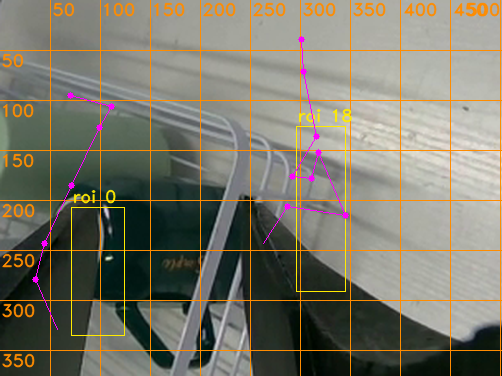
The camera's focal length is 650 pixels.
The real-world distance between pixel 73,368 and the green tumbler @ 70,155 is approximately 30.1 centimetres.
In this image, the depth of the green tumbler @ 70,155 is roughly 40.8 centimetres.
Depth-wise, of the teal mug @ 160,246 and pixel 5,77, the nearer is the teal mug @ 160,246.
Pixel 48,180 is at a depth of 40.0 centimetres.
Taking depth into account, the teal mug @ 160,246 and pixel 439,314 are 15.7 centimetres apart.
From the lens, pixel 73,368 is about 12.3 centimetres away.
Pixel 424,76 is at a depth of 38.8 centimetres.
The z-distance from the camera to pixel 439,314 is 37.0 centimetres.
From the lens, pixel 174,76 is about 51.3 centimetres away.
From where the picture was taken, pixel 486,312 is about 35.5 centimetres away.
